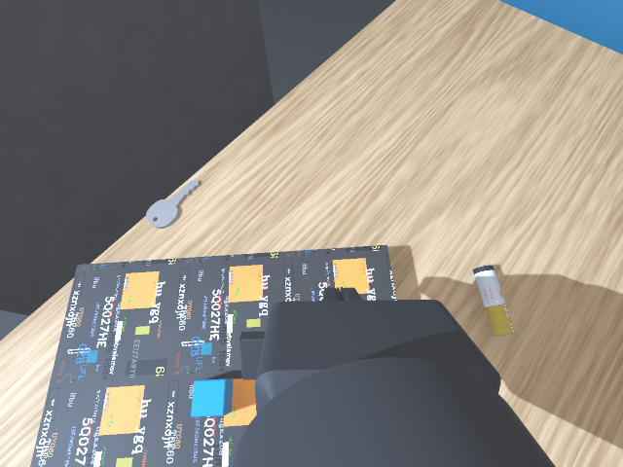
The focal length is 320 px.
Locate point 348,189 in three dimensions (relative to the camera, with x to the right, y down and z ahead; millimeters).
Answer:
(33, -39, 288)

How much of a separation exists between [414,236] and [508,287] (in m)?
0.080

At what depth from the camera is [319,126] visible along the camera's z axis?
0.316 meters

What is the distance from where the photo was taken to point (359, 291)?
22.8 centimetres

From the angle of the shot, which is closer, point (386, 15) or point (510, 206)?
point (510, 206)

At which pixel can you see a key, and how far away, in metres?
(168, 207), 0.280 metres

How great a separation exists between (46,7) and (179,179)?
0.428 m

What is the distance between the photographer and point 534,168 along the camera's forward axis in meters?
0.293

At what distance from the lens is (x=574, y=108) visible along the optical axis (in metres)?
0.320

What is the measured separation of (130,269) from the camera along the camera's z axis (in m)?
0.237

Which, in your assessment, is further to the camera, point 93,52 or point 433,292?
point 93,52

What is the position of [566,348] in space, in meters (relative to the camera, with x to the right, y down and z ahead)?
(0.183, 0.083, 0.233)

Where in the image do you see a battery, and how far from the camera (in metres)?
(494,301), 0.234 metres

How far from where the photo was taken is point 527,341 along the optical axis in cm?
23.5

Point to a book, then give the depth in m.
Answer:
[171, 343], 0.216 m

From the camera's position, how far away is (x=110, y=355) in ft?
0.700

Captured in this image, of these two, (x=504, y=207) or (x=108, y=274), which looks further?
(x=504, y=207)

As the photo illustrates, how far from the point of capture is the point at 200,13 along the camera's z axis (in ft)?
1.952

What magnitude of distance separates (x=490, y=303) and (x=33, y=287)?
83.8 cm

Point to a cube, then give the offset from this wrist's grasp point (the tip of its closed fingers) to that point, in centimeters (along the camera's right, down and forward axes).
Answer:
(212,397), offset (-7.2, 6.0, 1.0)

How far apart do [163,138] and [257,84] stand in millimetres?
286
